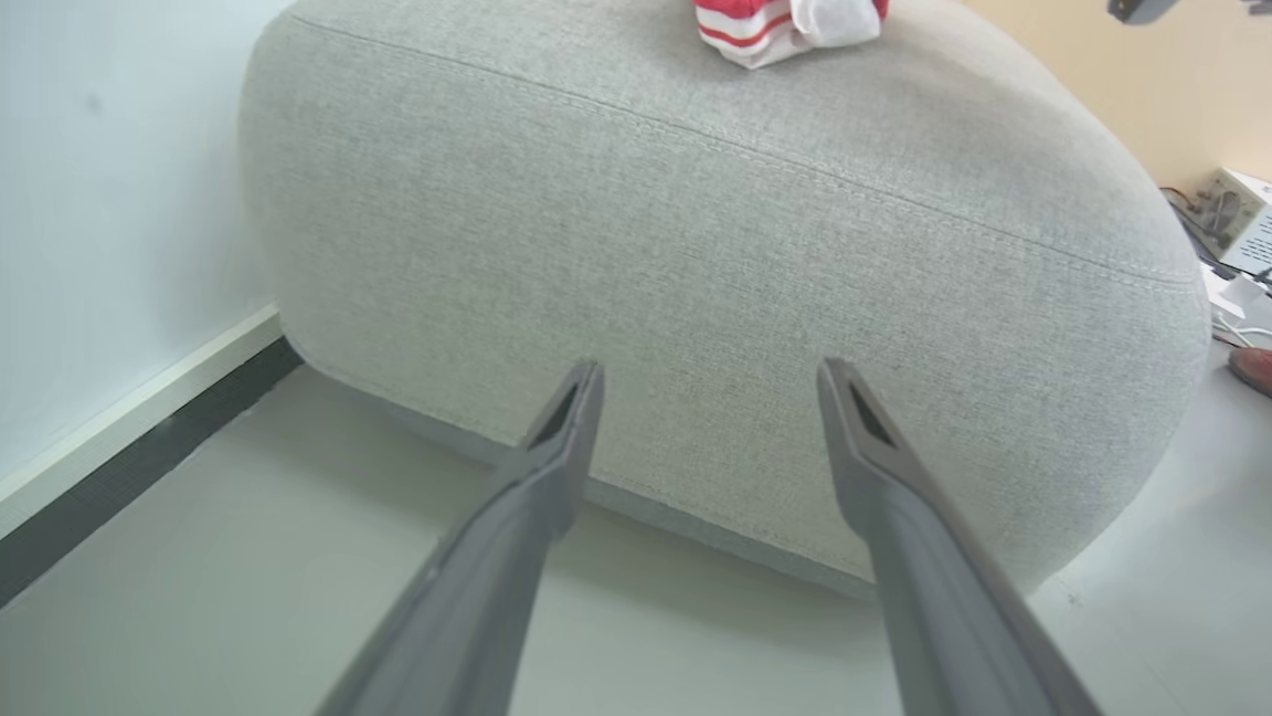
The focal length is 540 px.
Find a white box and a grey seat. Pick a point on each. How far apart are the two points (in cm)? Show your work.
White box: at (1264, 229), depth ≈ 101.8 cm
Grey seat: at (549, 192), depth ≈ 24.3 cm
Difference in the image plane ≈ 120.0 cm
Depth difference = 101.8 - 24.3 = 77.5 cm
Straight-line distance = √(difference in the image plane² + depth difference²) = √(120.0² + 77.5²) = 142.9 cm
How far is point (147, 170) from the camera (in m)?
0.309
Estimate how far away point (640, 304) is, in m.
0.252
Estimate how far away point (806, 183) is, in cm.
23.5
